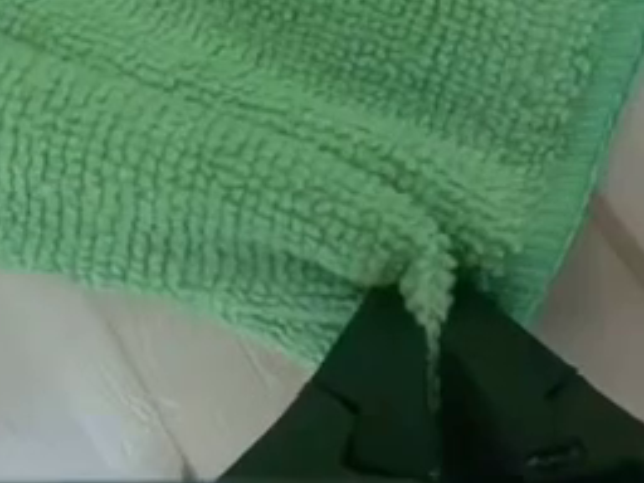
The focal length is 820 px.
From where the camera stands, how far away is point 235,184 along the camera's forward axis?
107 mm

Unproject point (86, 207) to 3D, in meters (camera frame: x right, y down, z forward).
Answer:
(-0.033, -0.005, 0.113)

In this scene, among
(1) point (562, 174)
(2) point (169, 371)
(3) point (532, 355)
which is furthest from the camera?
(2) point (169, 371)

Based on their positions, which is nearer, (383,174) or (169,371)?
(383,174)

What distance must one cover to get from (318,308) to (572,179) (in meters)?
0.04

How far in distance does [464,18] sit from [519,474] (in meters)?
0.06

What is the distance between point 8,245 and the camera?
0.387 feet

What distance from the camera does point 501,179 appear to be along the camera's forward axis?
0.346ft

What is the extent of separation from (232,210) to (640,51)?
0.06 m

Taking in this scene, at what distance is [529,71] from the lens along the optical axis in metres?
0.10

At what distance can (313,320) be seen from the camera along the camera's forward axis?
11.5cm

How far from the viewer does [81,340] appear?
14.1 cm

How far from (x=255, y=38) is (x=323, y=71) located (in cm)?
1.1

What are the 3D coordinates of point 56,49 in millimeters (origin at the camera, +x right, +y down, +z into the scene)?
(-39, -28, 117)

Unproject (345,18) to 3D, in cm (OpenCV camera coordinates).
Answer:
(0.3, -3.1, 11.0)

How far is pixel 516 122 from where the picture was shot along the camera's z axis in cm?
10.6

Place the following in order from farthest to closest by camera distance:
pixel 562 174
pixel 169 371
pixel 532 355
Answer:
1. pixel 169 371
2. pixel 562 174
3. pixel 532 355

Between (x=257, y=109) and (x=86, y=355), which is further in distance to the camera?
(x=86, y=355)

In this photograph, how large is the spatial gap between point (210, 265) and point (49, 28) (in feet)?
0.14

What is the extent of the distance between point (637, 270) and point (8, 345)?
0.348 ft

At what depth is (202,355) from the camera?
0.13m

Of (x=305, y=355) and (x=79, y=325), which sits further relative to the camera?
(x=79, y=325)

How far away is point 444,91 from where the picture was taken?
108mm
